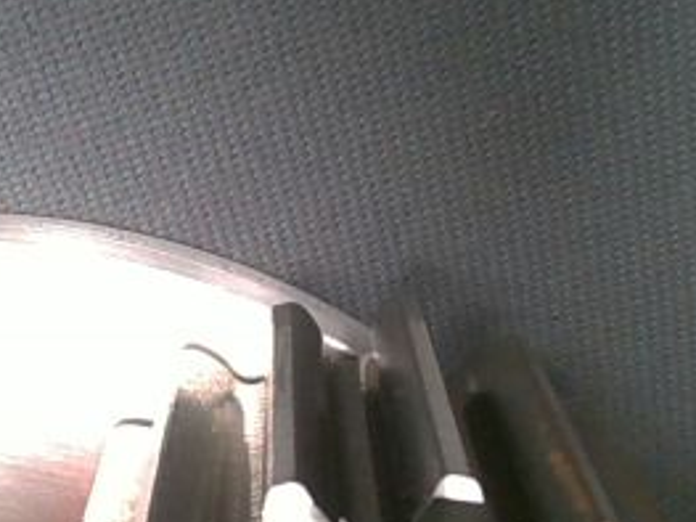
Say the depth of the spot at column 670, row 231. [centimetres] 9.7 cm.
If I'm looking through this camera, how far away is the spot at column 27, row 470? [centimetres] 9.4 cm.
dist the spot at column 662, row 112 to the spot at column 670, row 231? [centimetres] 1.1 cm.
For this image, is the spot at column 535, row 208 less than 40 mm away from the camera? No.
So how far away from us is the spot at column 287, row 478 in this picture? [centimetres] 6.3 cm.
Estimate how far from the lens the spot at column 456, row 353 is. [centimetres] 10.0 cm.
